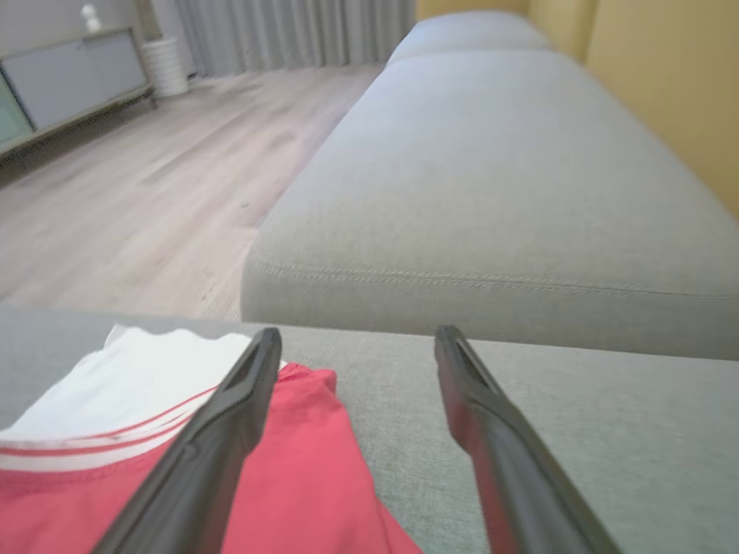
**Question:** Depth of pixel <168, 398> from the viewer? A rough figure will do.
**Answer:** About 0.2 meters.

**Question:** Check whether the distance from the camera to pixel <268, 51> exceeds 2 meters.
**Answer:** Yes.

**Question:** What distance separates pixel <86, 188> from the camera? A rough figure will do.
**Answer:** About 1.6 meters.

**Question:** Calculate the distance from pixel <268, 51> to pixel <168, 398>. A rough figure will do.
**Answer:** About 3.6 meters.

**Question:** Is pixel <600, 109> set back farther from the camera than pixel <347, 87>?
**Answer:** No.

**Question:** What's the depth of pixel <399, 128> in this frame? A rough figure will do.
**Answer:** About 0.6 meters.

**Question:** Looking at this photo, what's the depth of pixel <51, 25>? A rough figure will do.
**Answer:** About 2.1 meters.

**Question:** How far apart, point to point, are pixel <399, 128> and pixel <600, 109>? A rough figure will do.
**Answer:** About 0.3 meters.

